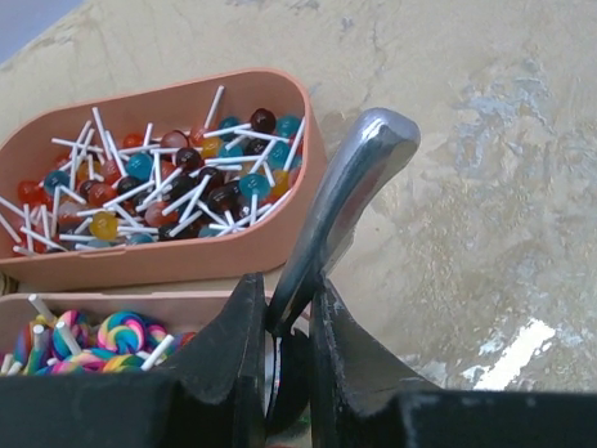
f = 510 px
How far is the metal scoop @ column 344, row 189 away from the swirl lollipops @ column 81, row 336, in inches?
I get 6.8 in.
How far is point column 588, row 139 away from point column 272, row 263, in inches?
I get 6.2 in.
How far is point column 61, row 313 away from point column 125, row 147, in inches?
I get 4.1 in.
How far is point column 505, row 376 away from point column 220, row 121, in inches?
I get 7.6 in.
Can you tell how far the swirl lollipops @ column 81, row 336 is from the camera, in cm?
The depth is 22.9 cm.
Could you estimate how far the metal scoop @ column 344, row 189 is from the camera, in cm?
About 10.8 cm.
